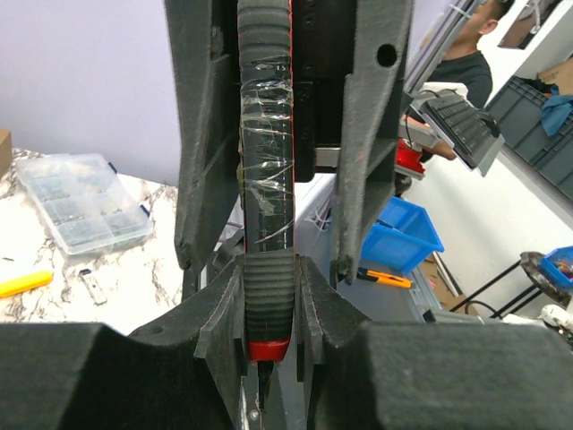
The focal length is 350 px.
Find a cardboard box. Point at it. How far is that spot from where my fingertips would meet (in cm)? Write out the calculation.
Where the fingertips would meet: at (273, 263), depth ≈ 14.9 cm
Cardboard box: at (4, 134), depth ≈ 55.4 cm
Ahead = object depth − fingertip depth = 55.4 − 14.9 = 40.5 cm
Right of the fingertips ≈ -44.8 cm
Down from the fingertips ≈ -15.4 cm
Total distance = √(ahead² + right² + down²) = √(40.5² + (-44.8)² + (-15.4)²) = 62.3 cm
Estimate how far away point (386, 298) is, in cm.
78.1
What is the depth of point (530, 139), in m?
2.187
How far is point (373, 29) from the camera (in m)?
0.120
